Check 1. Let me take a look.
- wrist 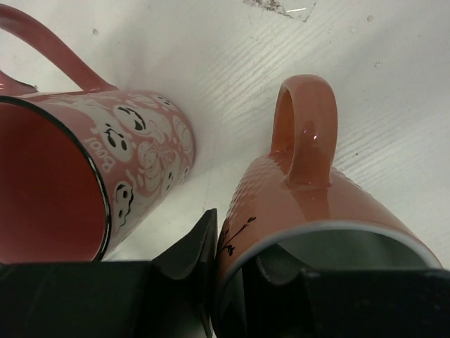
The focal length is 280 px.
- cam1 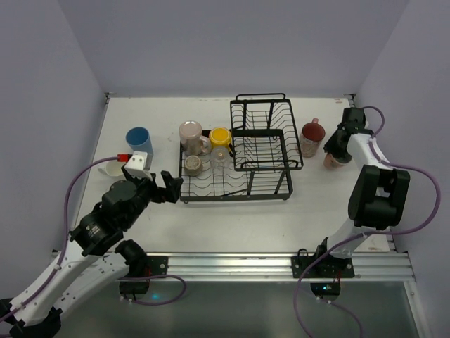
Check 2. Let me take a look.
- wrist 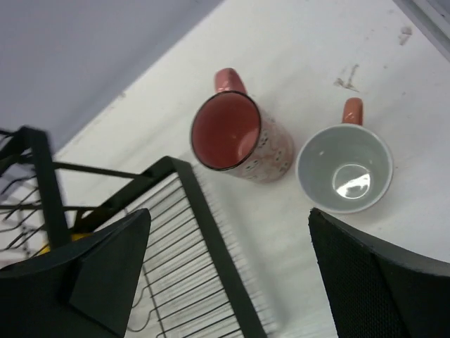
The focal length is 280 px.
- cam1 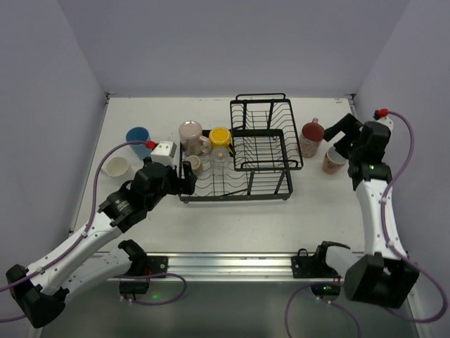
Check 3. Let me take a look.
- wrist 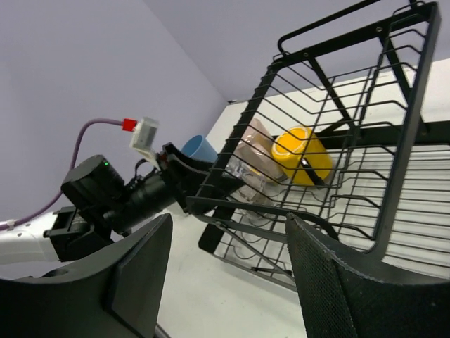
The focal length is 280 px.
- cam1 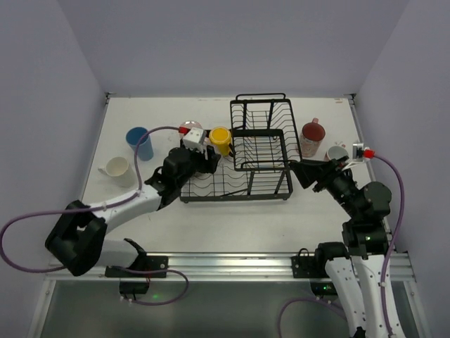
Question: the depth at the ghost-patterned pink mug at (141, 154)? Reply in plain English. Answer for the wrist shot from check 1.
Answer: The camera sees the ghost-patterned pink mug at (141, 154) at a depth of 135 mm.

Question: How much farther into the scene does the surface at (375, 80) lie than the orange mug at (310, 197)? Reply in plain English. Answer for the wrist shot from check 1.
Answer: How much farther the surface at (375, 80) is than the orange mug at (310, 197) from the camera: 91 mm.

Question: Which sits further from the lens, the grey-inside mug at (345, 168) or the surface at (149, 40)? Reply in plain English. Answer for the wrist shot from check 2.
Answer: Of the pair the surface at (149, 40) and the grey-inside mug at (345, 168), the one farther out is the surface at (149, 40).

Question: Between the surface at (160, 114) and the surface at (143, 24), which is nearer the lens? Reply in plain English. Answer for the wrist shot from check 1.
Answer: Of the two, the surface at (143, 24) and the surface at (160, 114), the one nearest the camera is the surface at (160, 114).

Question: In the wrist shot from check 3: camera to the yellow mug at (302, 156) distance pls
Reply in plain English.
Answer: The yellow mug at (302, 156) appears at a camera distance of 457 mm.

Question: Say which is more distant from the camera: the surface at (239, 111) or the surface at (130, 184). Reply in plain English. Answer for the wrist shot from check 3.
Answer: Of the surface at (239, 111) and the surface at (130, 184), the more remote from the camera is the surface at (239, 111).

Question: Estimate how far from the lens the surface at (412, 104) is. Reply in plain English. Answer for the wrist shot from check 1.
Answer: Along the camera's viewing axis, the surface at (412, 104) is 184 mm out.

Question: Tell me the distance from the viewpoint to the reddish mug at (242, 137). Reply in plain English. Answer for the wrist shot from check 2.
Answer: Measured from the camera, the reddish mug at (242, 137) is 324 mm away.

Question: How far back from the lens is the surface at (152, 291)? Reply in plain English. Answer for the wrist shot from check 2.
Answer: Along the camera's viewing axis, the surface at (152, 291) is 442 mm out.

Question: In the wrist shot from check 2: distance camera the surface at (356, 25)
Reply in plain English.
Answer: From where the picture was taken, the surface at (356, 25) is about 356 mm away.

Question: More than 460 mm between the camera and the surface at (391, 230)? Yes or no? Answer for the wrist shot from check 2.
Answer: no

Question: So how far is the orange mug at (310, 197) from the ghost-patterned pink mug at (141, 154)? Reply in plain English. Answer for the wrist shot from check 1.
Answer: distance from the orange mug at (310, 197) to the ghost-patterned pink mug at (141, 154) is roughly 84 mm

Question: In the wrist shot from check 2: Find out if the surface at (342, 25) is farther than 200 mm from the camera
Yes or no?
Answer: yes

